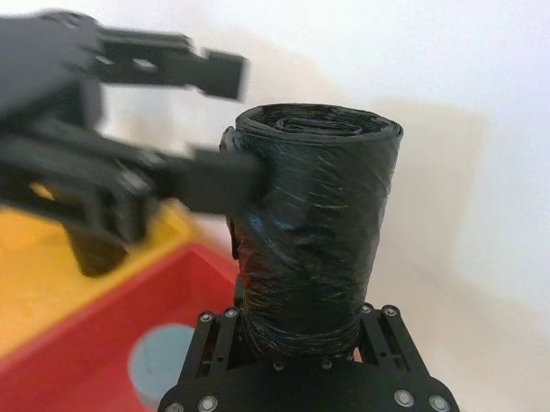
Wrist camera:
Pixel (448, 377) — depth, in m? Answer in a sentence. Answer: The distance between the camera and pixel (448, 377) comes out to 0.218 m.
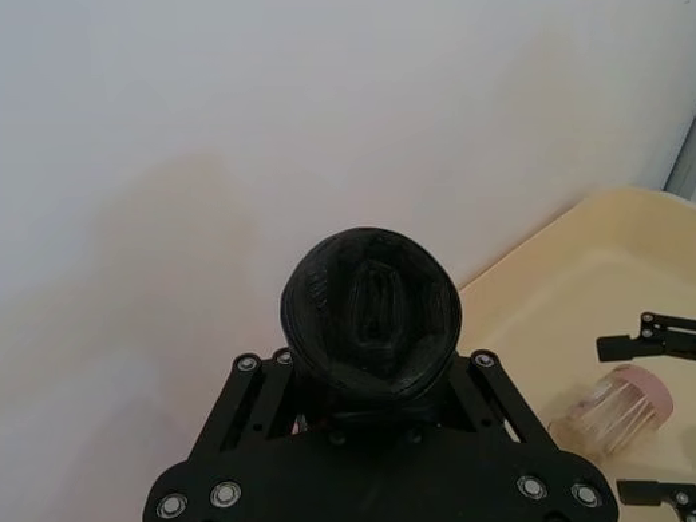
Pixel (588, 297) — depth, in m? Answer in a sentence. Answer: The distance between the camera and pixel (588, 297) comes out to 0.524 m.
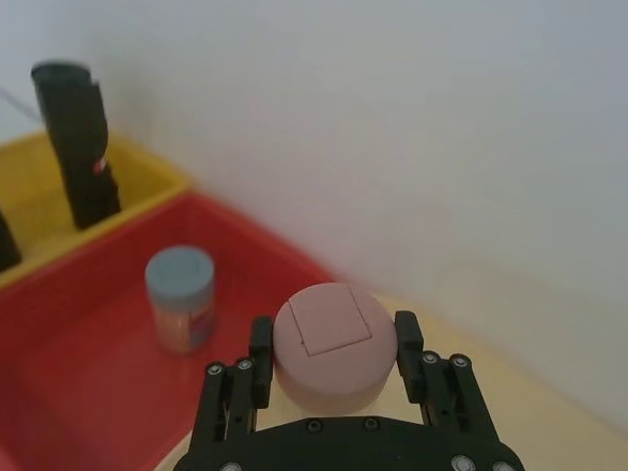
Pixel (233, 215) — depth, in m? Answer in a sentence. Answer: The distance between the camera and pixel (233, 215) comes out to 0.382 m.
